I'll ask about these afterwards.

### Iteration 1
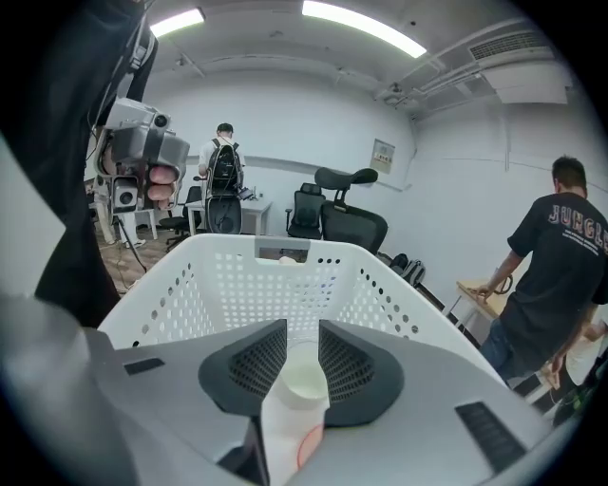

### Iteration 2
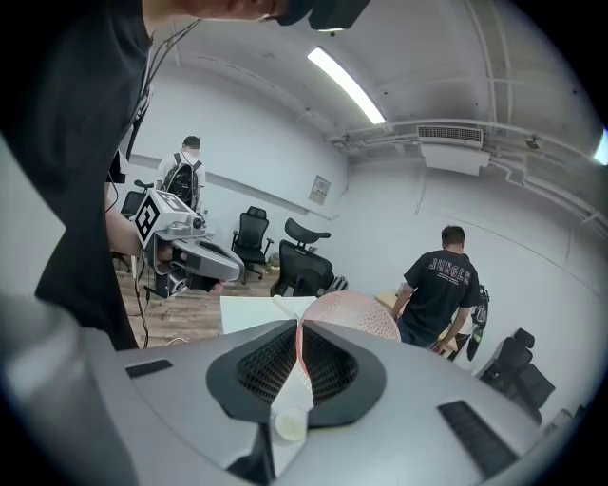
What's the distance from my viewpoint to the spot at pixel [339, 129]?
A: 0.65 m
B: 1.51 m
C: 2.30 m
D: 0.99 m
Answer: C
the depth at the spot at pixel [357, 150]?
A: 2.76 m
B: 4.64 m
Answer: A
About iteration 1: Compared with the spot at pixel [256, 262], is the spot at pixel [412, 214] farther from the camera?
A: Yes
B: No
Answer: A
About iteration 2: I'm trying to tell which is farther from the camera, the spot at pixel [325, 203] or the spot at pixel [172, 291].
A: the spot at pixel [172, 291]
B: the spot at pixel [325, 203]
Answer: B
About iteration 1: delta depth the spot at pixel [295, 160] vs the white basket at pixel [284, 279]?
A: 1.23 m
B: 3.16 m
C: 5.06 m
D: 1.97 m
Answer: D
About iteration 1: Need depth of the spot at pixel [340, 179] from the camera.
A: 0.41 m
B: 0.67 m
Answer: B
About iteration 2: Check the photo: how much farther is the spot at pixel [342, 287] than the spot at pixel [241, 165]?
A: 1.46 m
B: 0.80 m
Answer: B
